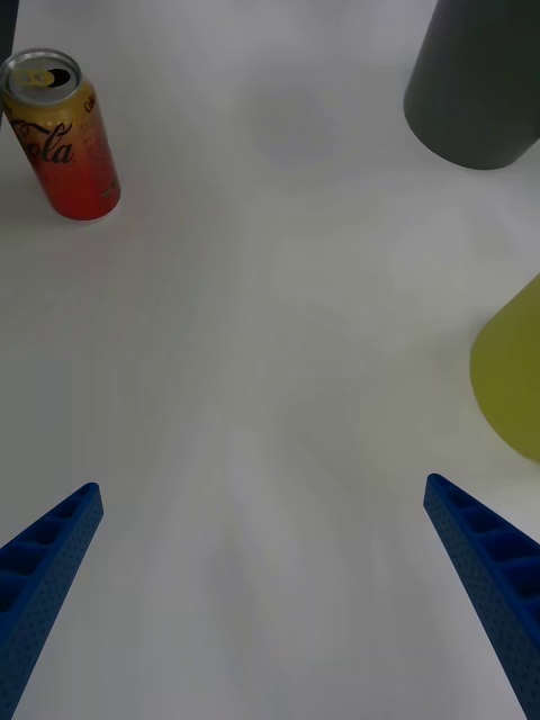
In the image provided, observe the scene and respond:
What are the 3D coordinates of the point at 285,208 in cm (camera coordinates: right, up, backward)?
(2.0, 15.5, -44.3)

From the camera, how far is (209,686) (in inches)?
11.62

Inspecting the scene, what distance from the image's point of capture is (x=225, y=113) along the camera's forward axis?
0.475 m

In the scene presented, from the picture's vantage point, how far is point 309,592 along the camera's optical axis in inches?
12.85

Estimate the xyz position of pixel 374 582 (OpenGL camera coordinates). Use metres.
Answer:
(0.083, -0.168, -0.337)

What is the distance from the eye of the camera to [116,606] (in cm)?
30.0

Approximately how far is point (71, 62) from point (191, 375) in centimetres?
24.3

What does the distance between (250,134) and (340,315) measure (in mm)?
226

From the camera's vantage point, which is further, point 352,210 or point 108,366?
point 352,210

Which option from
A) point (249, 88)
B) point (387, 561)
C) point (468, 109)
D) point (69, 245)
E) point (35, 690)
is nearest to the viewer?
point (35, 690)

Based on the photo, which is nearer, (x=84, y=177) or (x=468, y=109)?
(x=84, y=177)

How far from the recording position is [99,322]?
1.202 ft

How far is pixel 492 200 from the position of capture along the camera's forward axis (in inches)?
19.10

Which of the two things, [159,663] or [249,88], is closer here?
[159,663]

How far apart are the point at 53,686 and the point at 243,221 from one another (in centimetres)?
39.3

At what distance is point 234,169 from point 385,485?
1.106 feet

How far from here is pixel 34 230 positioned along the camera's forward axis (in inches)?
15.22

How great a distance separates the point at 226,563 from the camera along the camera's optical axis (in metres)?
0.323

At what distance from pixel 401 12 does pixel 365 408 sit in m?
0.548

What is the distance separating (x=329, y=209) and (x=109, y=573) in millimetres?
379

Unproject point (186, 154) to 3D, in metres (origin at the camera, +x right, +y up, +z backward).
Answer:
(-0.080, 0.211, -0.445)

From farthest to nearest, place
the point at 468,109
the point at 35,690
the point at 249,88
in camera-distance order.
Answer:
the point at 249,88
the point at 468,109
the point at 35,690

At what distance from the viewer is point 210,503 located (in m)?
0.334
